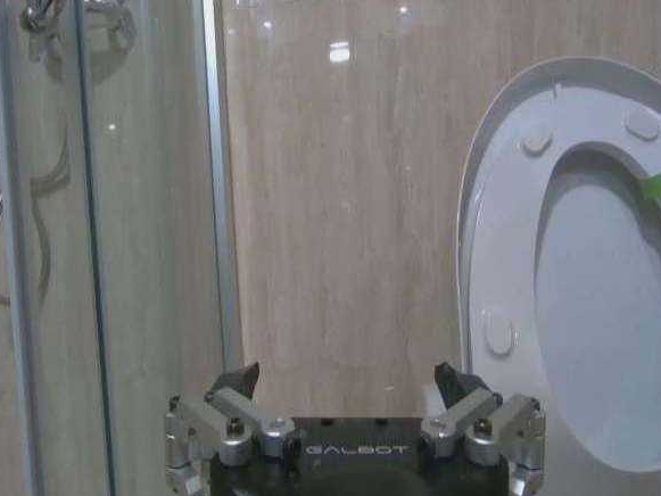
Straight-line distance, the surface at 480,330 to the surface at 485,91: 49.6 centimeters.
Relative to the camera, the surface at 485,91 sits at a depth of 78.6 centimeters.
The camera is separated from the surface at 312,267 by 83.0 centimeters.
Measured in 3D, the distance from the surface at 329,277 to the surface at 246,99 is 35.5 centimeters.
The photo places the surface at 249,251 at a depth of 83.7 centimeters.
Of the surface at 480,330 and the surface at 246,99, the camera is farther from the surface at 246,99.
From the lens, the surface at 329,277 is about 82.3 centimeters away.
